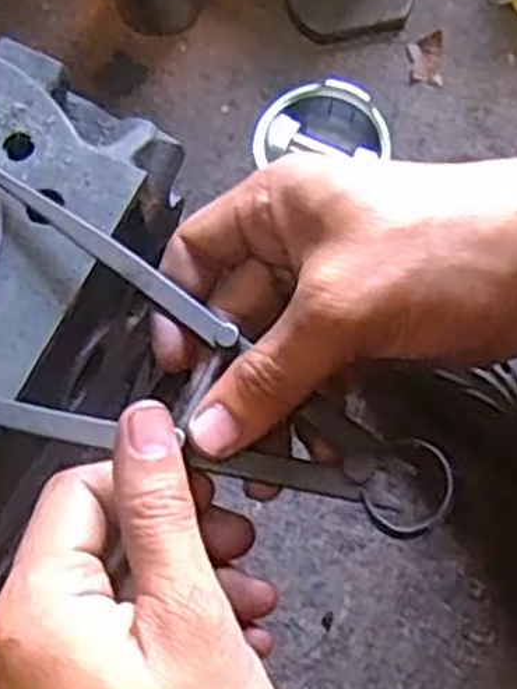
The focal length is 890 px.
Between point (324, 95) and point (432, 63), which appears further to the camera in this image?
point (432, 63)

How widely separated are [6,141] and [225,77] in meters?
0.462

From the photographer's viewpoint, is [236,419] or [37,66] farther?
[37,66]

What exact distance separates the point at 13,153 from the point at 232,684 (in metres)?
0.202

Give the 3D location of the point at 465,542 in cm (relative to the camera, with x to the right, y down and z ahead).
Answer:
(14.9, 13.9, 68.1)

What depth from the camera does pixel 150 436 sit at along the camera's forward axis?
26.0cm

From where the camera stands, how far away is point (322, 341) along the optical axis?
0.258 metres

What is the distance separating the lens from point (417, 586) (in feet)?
2.206

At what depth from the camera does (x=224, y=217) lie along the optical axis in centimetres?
29.2

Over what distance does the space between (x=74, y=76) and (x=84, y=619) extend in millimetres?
633

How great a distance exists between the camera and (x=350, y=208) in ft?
0.858

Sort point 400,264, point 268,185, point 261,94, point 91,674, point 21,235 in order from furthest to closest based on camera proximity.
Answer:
point 261,94
point 21,235
point 268,185
point 400,264
point 91,674

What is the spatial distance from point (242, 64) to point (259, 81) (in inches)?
0.92

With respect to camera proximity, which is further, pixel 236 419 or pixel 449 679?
pixel 449 679

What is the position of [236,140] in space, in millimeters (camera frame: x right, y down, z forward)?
(-18, -174, 749)

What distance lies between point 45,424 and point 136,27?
1.885 feet

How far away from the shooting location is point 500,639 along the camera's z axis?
0.667 m

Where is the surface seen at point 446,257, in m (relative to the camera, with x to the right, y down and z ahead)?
(0.052, -0.024, 0.250)

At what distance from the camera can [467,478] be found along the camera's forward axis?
67.6 cm

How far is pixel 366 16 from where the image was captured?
2.526ft

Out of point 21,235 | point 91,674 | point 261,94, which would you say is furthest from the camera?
point 261,94

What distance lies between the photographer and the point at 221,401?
0.272m

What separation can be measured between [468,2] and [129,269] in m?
0.607
